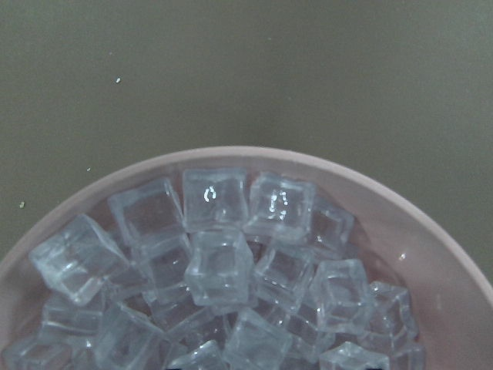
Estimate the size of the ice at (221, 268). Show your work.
True span ≈ 2.6 cm
Edge pixels: (186, 268), (252, 268)
Apparent span = 252 - 186 = 66 px
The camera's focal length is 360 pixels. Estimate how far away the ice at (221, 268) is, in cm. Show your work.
Depth = focal length × true span / apparent span = 360 × 2.6 / 66 = 14.2 cm
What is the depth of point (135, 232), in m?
0.141
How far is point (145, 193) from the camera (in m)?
0.140
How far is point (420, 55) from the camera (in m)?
0.232
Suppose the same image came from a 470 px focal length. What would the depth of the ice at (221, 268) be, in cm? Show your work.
Depth = focal length × true span / apparent span = 470 × 2.6 / 66 = 18.5 cm
